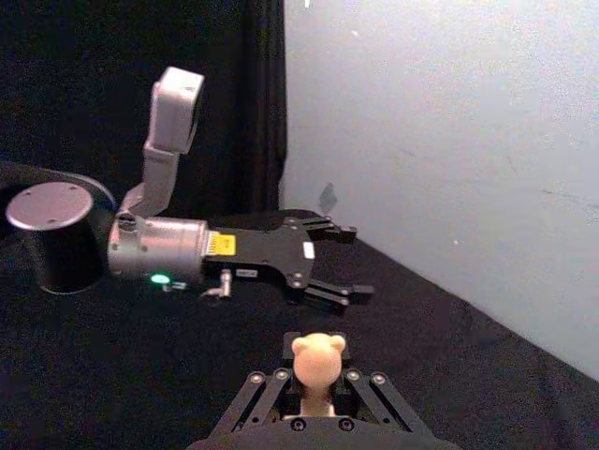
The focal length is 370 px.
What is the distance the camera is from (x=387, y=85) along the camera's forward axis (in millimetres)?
610

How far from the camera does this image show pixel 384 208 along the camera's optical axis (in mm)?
659

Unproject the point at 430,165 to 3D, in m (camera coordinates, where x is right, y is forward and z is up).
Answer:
(0.200, 0.555, 0.090)

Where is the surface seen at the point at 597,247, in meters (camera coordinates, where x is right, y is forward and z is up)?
(0.310, 0.377, -0.024)

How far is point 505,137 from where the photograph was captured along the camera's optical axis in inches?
17.57

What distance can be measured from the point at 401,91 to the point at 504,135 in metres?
0.194

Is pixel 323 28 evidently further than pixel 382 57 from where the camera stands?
Yes

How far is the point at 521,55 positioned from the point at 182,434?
0.520m

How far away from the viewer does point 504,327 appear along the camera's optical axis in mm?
464

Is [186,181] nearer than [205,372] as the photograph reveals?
No

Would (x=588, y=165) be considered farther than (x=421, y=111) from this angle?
No

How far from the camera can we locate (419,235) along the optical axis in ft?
1.944

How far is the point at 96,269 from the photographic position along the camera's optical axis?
31.6 cm

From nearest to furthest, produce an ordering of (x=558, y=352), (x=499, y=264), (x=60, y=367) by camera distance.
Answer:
1. (x=60, y=367)
2. (x=558, y=352)
3. (x=499, y=264)

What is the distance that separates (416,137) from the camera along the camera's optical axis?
0.571m

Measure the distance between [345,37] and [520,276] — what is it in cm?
51.2

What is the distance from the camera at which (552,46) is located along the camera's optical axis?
389mm

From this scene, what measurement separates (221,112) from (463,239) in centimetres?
64.2

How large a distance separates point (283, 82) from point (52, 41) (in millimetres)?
479

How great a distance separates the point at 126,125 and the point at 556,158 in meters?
0.795

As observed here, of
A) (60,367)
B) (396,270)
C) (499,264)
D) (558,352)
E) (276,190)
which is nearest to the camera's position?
(60,367)

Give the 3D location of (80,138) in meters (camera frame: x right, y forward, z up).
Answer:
(-0.462, 0.781, 0.186)

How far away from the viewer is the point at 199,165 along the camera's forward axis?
0.919 m
